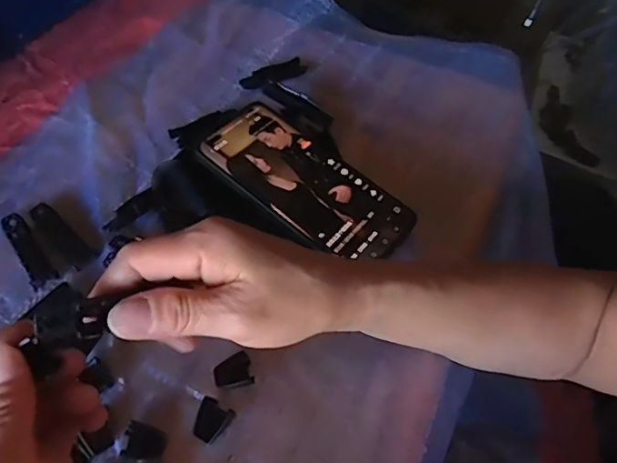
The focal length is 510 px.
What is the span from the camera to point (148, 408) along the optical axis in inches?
11.77

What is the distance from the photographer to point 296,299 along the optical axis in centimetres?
23.0

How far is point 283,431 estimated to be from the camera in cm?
29.7

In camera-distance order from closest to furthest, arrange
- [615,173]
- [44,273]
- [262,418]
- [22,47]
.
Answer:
[262,418] → [44,273] → [22,47] → [615,173]

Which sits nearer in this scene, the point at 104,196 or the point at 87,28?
the point at 104,196

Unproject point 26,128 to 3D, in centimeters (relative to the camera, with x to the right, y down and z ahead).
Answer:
(-23.7, -8.6, 41.5)

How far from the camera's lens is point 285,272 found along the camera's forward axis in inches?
9.06

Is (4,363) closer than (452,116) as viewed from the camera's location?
Yes

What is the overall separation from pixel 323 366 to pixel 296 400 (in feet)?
0.09

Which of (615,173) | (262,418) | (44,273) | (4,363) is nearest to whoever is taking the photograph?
(4,363)

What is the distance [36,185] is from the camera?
383mm

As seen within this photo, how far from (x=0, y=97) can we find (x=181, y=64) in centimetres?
16.3

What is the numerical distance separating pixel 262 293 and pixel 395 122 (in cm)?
29.1

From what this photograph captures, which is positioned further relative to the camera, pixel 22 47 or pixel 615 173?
pixel 615 173

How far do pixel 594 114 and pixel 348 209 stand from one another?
659mm

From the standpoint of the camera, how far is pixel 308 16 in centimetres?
54.4

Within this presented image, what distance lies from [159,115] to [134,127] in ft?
0.08

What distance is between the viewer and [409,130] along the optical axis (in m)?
0.46

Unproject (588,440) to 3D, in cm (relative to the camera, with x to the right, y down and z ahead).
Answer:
(21.3, 16.0, 39.9)

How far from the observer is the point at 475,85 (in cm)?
49.5

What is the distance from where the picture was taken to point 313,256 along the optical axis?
24.8 centimetres

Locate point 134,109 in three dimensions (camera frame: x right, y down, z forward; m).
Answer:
(-0.153, -0.107, 0.439)

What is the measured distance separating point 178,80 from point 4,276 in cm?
23.3
